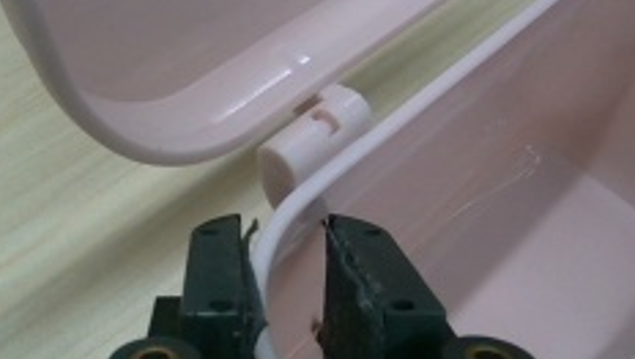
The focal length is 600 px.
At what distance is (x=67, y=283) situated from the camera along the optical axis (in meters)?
0.206

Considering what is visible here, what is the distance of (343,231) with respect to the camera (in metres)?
0.099

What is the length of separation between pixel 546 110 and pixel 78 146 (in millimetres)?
194

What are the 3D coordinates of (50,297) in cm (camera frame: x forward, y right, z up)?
(20.1, -9.6, -4.2)

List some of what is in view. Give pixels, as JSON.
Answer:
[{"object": "white hinge", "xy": [316, 141]}]

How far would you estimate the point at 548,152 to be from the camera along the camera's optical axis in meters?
0.272

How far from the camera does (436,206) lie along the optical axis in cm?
23.2

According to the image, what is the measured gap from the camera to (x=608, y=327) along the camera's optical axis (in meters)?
0.232

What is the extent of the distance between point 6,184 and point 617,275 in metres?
0.243

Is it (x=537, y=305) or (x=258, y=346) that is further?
(x=537, y=305)

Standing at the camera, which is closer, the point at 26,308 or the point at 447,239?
the point at 26,308

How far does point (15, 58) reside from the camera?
10.22 inches

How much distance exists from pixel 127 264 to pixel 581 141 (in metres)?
0.195

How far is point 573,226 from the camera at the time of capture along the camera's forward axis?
0.840ft

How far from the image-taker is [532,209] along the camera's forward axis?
256mm

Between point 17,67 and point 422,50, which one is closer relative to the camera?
point 17,67

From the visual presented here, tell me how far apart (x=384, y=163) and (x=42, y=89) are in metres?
0.185

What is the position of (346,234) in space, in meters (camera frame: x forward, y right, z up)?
(0.098, 0.004, -0.009)
